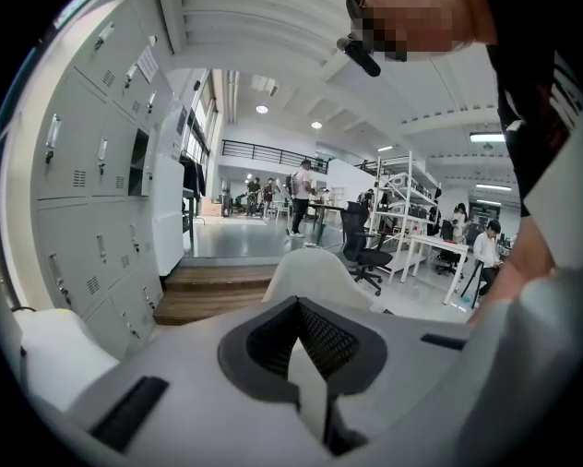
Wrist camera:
Question: Do you have the backrest in sight?
Answer: yes

Question: Give me the depth of pixel x=212, y=238.
Answer: approximately 2.14 meters

